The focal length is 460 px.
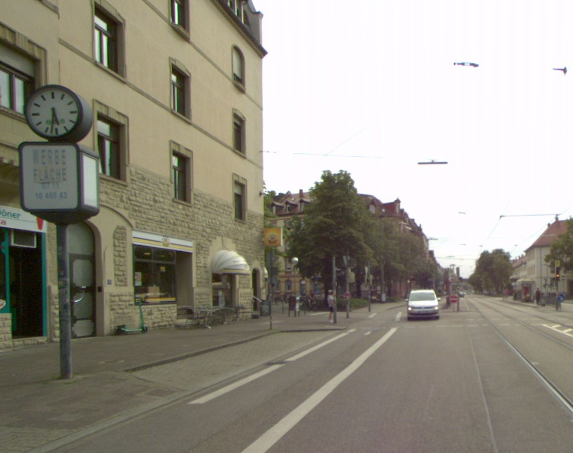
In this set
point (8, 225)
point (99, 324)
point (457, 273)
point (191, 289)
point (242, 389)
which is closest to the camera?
point (242, 389)

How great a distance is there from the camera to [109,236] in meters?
17.2

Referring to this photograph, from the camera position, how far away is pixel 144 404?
8.23 m

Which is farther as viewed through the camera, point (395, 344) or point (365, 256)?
point (365, 256)

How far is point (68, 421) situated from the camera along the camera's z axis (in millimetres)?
7309

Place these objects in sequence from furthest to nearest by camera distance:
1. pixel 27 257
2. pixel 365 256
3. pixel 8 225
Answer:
pixel 365 256, pixel 27 257, pixel 8 225

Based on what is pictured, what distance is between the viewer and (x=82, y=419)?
24.2ft

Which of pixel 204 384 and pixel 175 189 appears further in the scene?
pixel 175 189

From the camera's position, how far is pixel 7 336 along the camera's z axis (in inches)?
534

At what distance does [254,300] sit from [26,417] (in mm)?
18793

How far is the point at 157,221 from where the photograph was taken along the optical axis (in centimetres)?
1947

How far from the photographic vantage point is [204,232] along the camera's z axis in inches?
880

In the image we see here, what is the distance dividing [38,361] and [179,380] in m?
3.79

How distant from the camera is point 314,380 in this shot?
30.2 feet

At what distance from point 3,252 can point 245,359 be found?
20.3 ft

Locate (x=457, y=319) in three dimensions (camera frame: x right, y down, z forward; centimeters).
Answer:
(945, 503, 2396)

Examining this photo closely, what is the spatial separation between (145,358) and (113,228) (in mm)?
6117

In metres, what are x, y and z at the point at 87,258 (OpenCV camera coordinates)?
(-5.61, 1.14, 16.49)

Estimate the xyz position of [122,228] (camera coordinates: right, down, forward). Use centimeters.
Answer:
(-502, 22, 1783)

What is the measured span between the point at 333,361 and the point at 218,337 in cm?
655

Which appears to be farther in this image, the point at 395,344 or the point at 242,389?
the point at 395,344

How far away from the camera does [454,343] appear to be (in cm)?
1314

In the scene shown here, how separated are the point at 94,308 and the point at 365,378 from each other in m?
10.5
